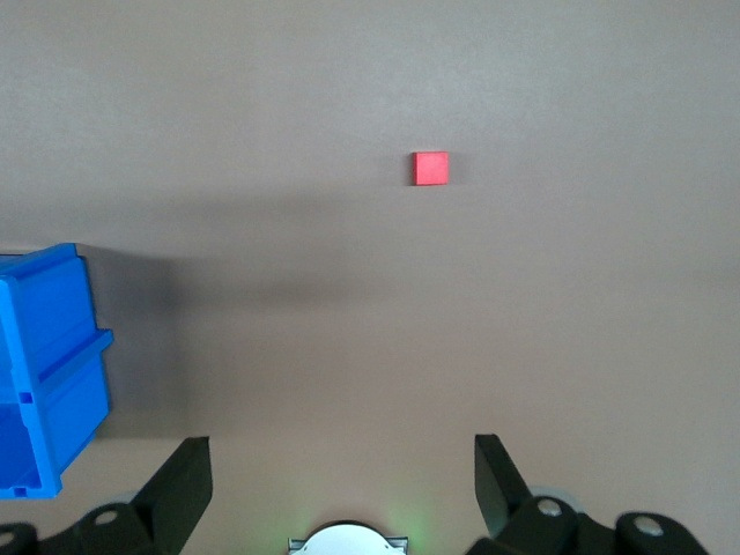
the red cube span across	0.041 m.
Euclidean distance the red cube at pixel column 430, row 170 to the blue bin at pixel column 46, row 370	0.466 m.
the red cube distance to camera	0.502 m.
